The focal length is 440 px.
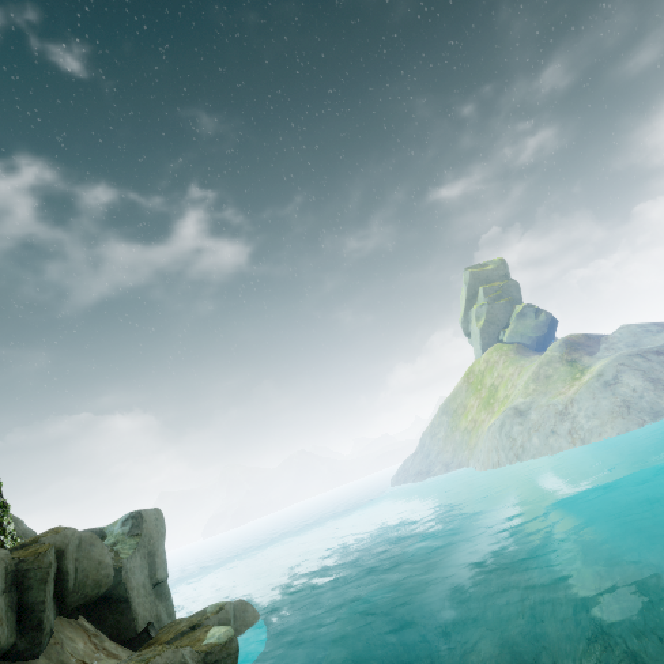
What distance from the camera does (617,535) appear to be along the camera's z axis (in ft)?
69.0

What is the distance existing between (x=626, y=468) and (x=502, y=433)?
1180 centimetres

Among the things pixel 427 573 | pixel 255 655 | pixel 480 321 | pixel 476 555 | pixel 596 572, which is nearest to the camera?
pixel 255 655

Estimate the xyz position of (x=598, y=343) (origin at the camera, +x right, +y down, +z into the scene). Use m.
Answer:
(23.67, 1.08, 39.47)

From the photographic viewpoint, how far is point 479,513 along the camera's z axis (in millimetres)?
35526

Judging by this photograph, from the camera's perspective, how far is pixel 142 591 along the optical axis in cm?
1547

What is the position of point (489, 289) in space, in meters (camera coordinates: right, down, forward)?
(23.09, -6.22, 64.80)

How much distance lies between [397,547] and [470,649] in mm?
22279

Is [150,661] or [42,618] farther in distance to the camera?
[42,618]

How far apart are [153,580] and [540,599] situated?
59.2ft

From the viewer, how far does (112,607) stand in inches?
565

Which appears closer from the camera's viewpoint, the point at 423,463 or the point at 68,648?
the point at 68,648

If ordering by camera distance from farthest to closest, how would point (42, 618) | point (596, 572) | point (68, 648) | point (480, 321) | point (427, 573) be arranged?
1. point (480, 321)
2. point (427, 573)
3. point (596, 572)
4. point (68, 648)
5. point (42, 618)

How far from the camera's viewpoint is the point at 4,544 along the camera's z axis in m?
12.1

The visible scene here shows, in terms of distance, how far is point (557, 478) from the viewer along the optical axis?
29.0 meters

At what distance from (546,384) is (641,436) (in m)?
11.6

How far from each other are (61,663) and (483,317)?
199 ft

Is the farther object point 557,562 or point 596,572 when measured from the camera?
point 557,562

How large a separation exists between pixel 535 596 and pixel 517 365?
106ft

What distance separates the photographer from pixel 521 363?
5030 cm

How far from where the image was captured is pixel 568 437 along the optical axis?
30532 mm

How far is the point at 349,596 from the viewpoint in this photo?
39.9 meters

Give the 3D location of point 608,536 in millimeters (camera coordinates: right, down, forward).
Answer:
(13272, 9853, 21204)
